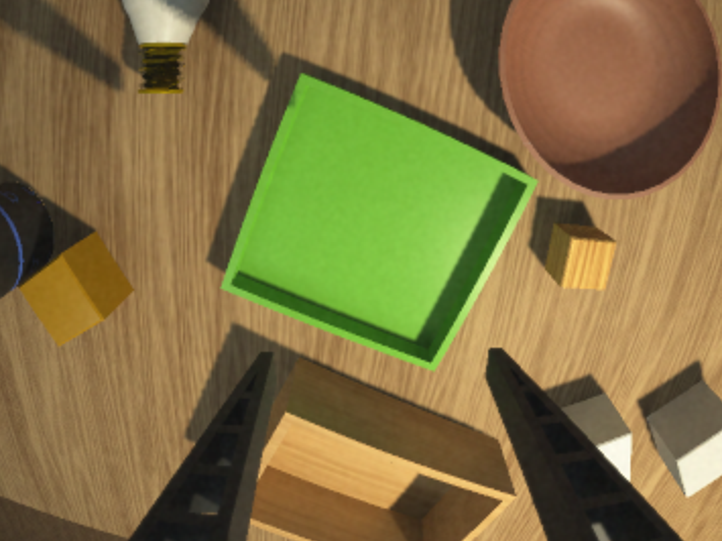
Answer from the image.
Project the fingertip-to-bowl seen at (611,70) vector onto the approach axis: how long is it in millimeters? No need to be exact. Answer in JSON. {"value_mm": 132}
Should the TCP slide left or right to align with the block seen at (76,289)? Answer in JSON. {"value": "left"}
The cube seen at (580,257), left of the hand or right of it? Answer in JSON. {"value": "right"}
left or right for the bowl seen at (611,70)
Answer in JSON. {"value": "right"}
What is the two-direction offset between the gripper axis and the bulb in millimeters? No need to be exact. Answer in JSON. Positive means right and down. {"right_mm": -97, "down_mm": -122}
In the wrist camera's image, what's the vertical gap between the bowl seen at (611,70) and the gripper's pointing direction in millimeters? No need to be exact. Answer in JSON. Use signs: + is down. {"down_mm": -99}
